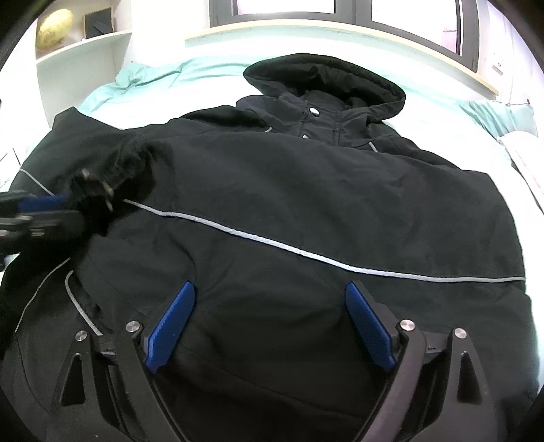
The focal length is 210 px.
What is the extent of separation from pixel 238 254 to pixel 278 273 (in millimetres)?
29

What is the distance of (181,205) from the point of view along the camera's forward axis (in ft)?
0.514

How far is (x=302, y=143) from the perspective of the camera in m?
0.167

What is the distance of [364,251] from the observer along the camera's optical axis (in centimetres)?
13.2

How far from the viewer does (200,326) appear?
108mm

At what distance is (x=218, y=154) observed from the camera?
167 millimetres

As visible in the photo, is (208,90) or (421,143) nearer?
(421,143)

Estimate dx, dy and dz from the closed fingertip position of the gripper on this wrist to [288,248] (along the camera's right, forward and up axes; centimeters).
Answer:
(1.0, 0.7, 2.2)

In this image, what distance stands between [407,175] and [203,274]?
7.21 inches

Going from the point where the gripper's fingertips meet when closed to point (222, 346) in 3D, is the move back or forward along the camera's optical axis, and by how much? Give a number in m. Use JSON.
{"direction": "back", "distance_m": 0.026}

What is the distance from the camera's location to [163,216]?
15.5cm

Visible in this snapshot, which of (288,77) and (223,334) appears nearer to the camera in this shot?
(223,334)

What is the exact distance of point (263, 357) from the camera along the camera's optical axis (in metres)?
0.100

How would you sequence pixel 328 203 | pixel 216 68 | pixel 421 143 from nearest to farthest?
1. pixel 328 203
2. pixel 421 143
3. pixel 216 68

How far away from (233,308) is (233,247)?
0.041 m

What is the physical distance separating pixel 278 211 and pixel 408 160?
0.137m

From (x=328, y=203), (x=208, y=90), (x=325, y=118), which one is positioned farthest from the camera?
(x=208, y=90)

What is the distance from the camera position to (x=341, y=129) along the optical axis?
0.728 ft

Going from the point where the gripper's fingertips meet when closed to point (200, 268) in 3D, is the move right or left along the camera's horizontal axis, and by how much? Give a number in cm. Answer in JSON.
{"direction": "left", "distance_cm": 4.9}

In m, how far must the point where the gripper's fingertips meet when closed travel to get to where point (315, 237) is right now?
0.042

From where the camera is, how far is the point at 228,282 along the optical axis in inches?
4.89

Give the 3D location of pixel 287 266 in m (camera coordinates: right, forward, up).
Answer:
(0.009, 0.130, -0.025)

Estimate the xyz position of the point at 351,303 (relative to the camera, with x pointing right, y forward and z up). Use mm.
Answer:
(43, 102, -42)

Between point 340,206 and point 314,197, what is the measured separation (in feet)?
0.064

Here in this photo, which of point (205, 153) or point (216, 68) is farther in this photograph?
point (216, 68)

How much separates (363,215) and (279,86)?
290mm

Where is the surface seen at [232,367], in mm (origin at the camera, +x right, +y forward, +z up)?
(-23, 97, -79)
